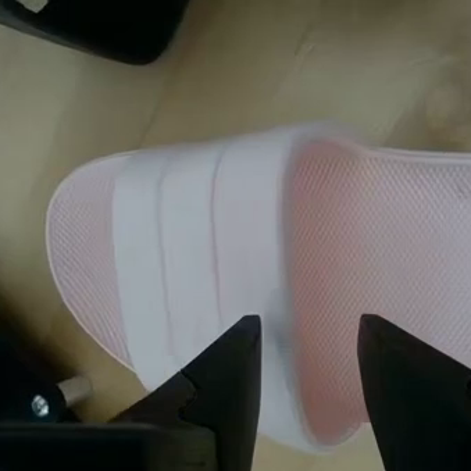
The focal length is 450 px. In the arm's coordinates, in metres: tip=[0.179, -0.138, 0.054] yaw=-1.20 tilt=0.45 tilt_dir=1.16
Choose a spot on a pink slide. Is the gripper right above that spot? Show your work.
Pink slide: pixel (392, 264)
Spot straight below the gripper: (326, 311)
Offset right in the image ≈ 0.019 m
Offset up in the image ≈ 0.014 m
Image right, in the arm's axes = (cos(yaw), sin(yaw)) = (cos(-1.20), sin(-1.20)) = (0.362, -0.932)
Image up, in the arm's axes = (-sin(yaw), cos(yaw)) = (0.932, 0.362)
Move = offset right × image right + offset up × image up = 0.019 × (0.362, -0.932) + 0.014 × (0.932, 0.362) = (0.020, -0.013) m
Goal = tip + move = (0.179, -0.138) + (0.020, -0.013) = (0.199, -0.151) m
Distance to move = √(0.020² + (-0.013)²) = 0.024 m
Lined up (within 0.02 m)? 0.024 ≥ 0.02, so no
